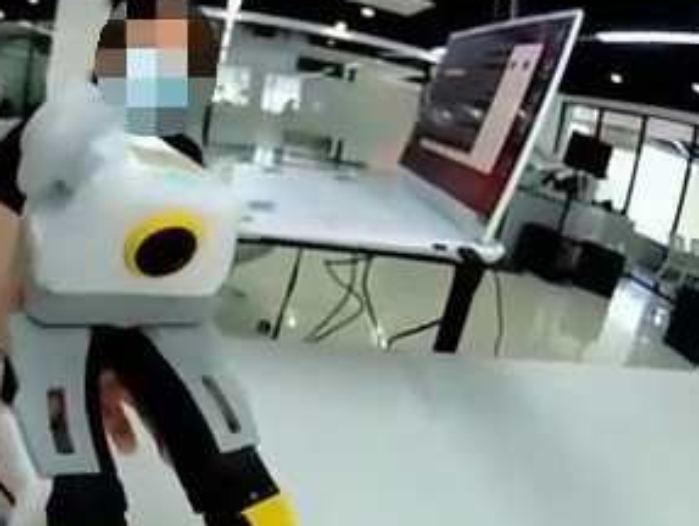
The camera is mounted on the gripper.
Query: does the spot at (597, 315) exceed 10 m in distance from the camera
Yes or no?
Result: no
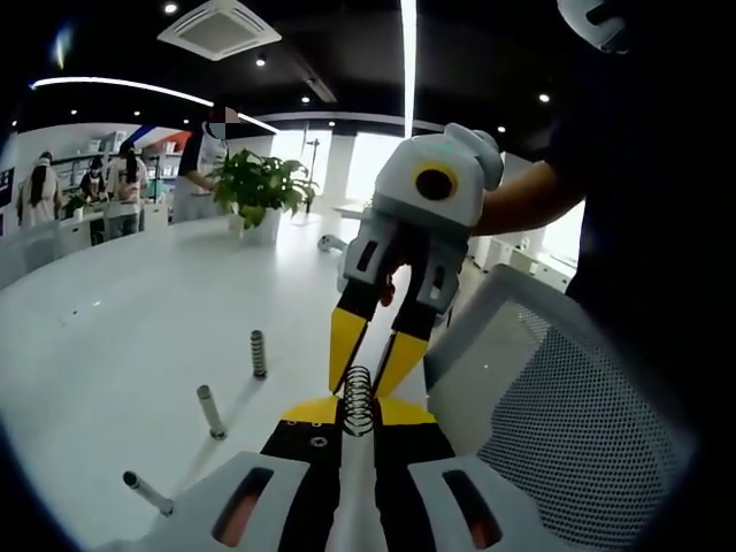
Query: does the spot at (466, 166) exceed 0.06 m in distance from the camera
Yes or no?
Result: yes
